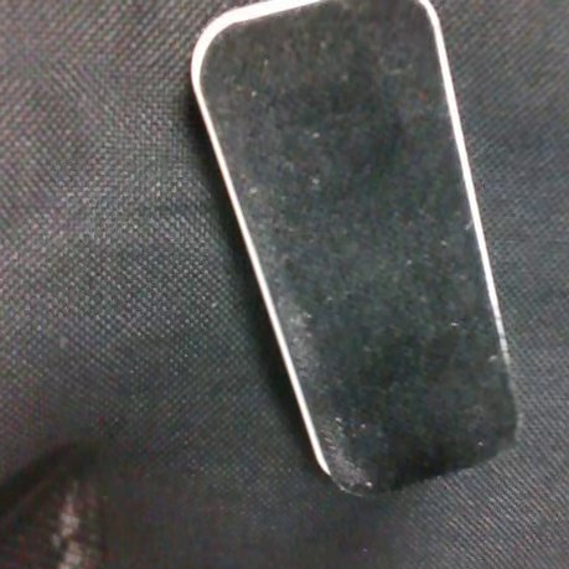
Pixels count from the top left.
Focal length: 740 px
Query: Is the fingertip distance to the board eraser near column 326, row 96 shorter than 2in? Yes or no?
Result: no
